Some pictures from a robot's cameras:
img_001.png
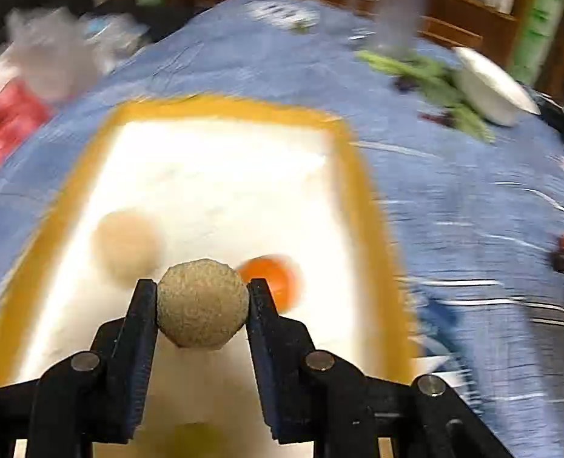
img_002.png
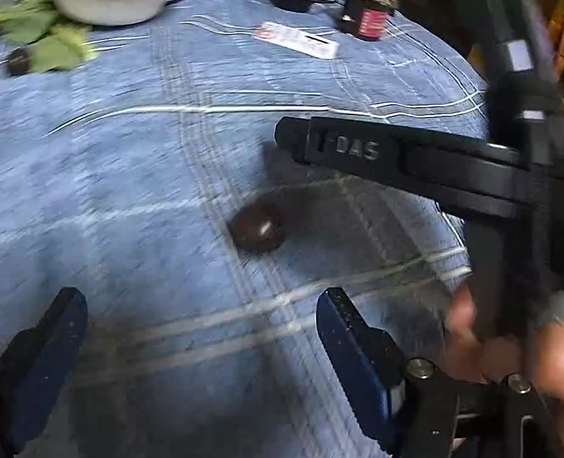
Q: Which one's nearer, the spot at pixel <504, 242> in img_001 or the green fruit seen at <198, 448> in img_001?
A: the green fruit seen at <198, 448> in img_001
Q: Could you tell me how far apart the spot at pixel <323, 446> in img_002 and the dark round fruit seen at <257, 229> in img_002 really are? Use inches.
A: 4.2 inches
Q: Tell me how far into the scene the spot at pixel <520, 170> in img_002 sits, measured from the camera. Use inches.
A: 3.4 inches
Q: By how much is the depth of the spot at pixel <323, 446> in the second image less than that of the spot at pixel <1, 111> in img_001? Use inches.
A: 13.2 inches
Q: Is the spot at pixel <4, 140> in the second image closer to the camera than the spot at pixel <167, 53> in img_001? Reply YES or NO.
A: YES
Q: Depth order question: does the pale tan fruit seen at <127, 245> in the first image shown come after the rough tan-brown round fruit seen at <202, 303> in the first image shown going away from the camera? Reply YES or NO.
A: YES
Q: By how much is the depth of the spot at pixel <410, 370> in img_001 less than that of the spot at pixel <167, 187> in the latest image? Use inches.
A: 1.7 inches
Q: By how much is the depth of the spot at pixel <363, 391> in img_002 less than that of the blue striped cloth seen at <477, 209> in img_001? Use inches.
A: 9.0 inches
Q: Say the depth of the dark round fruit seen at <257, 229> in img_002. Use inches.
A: 7.1 inches
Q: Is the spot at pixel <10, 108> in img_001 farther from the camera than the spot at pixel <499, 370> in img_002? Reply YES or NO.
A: YES
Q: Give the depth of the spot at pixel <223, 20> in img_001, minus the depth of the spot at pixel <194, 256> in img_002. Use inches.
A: 12.2 inches
